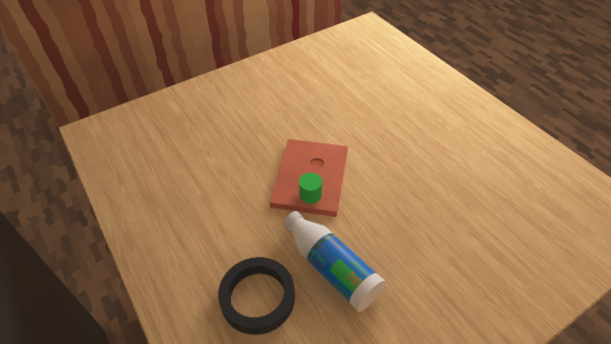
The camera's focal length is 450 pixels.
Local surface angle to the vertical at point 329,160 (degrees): 90
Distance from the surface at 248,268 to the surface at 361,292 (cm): 16.4
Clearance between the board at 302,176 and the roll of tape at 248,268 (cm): 10.5
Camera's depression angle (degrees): 49
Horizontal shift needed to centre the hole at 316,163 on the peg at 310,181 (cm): 7.0
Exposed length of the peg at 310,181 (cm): 3.4
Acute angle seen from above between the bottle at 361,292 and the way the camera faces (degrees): 41
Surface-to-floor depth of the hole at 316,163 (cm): 0.5
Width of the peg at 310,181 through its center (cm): 3.7
